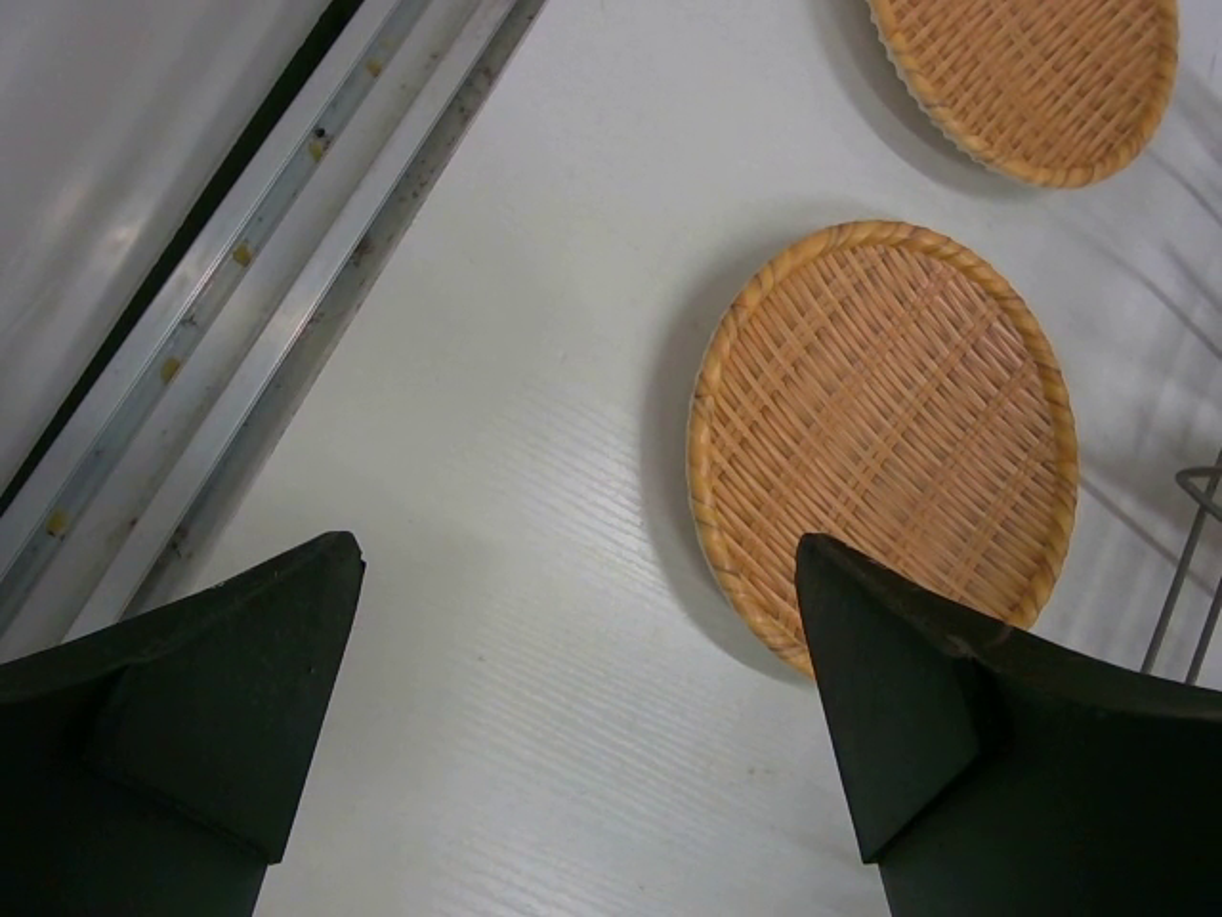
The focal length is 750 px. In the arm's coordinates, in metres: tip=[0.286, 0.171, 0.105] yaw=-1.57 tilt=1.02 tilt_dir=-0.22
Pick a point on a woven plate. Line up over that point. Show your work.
Woven plate: pixel (881, 405)
Going straight down, the gripper lands at: (497, 547)
Error right in the image ≈ 0.144 m
Error up in the image ≈ 0.053 m
Image right, in the arm's axes = (cos(yaw), sin(yaw)) = (cos(-1.57), sin(-1.57)) = (0.001, -1.000)
Image up, in the arm's axes = (-sin(yaw), cos(yaw)) = (1.000, 0.001)
Move = error right × image right + error up × image up = 0.144 × (0.001, -1.000) + 0.053 × (1.000, 0.001) = (0.053, -0.144) m
Target = tip + move = (0.286, 0.171) + (0.053, -0.144) = (0.339, 0.027) m
Distance to move = √(0.053² + (-0.144)²) = 0.153 m
Lined up before moving (within 0.02 m)? 0.153 ≥ 0.02, so no
